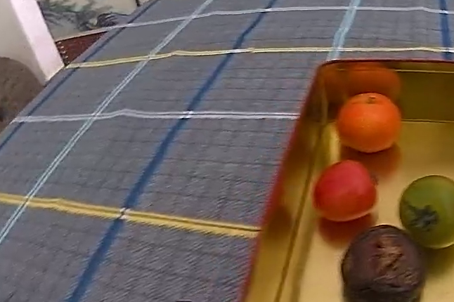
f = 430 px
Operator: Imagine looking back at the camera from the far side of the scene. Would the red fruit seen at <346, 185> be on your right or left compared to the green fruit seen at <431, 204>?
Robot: Right.
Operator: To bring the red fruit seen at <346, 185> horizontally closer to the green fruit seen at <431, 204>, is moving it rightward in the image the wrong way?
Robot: No.
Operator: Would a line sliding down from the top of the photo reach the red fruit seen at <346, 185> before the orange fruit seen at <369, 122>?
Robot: No.
